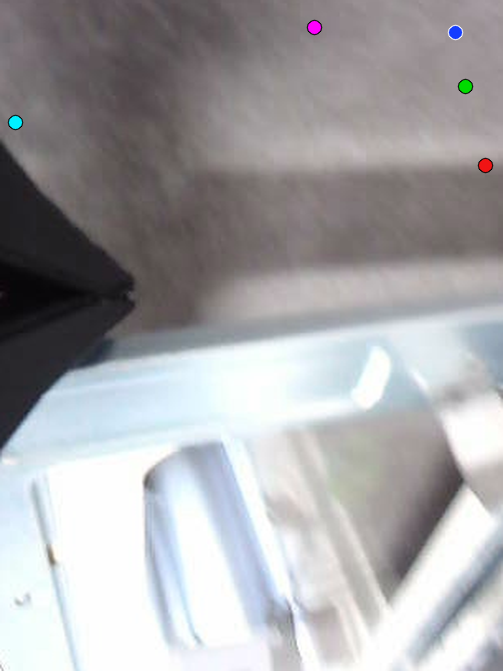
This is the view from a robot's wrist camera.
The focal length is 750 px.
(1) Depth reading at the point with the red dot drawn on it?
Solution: ~18.2 centimeters
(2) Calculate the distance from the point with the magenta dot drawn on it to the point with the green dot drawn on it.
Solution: ~4.0 centimeters
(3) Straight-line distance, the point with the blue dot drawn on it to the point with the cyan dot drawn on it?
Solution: ~9.2 centimeters
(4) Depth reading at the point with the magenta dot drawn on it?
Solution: ~14.4 centimeters
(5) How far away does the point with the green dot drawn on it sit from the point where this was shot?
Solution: ~16.2 centimeters
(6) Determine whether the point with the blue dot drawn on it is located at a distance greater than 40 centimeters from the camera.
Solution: no
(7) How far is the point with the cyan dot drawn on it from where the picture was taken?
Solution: ~14.8 centimeters
